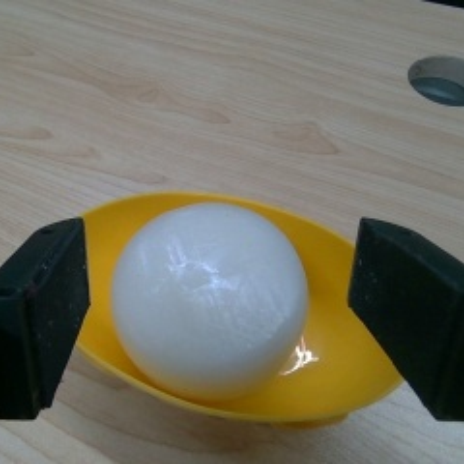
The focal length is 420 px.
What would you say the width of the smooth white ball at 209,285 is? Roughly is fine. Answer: 6 cm.
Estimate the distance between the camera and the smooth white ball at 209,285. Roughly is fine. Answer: 13 cm.
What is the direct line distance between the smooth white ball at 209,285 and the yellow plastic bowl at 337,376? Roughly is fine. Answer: 6 cm.
